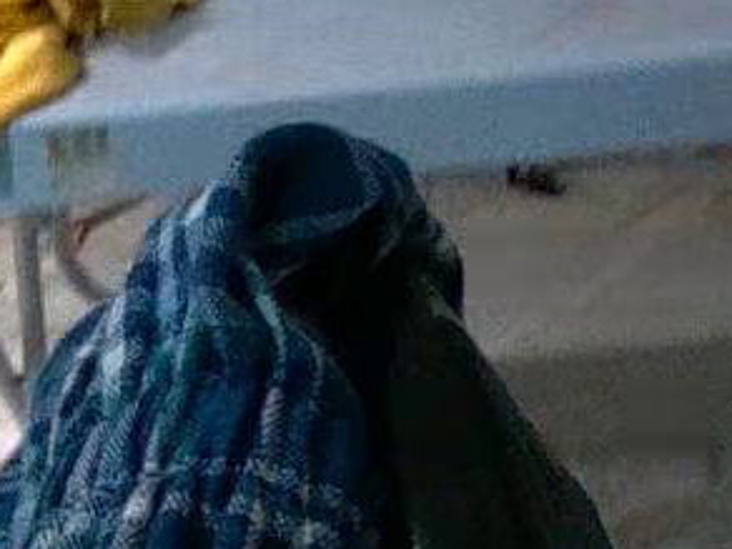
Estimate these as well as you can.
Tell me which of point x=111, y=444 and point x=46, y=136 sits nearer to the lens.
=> point x=111, y=444
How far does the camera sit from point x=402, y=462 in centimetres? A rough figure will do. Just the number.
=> 7
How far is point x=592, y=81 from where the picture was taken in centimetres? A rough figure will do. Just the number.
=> 45
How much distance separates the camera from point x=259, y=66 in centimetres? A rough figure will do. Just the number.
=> 47
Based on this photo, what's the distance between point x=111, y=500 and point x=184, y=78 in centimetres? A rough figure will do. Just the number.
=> 41
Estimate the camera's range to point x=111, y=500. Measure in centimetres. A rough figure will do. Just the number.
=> 7
